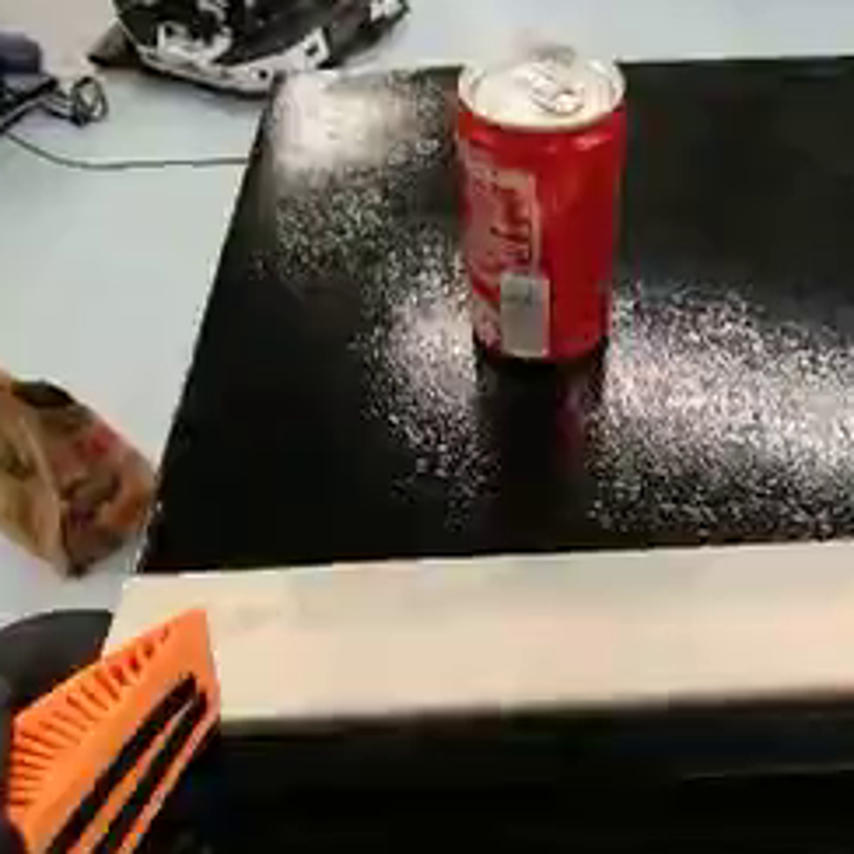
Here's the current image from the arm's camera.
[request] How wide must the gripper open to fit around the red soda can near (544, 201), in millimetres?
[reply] about 56 millimetres
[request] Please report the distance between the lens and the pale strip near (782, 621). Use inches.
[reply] about 10.2 inches
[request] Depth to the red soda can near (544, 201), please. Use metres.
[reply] about 0.277 metres
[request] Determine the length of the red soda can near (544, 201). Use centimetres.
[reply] about 11.0 centimetres
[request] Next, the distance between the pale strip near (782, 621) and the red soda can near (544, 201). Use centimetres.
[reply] about 15.5 centimetres
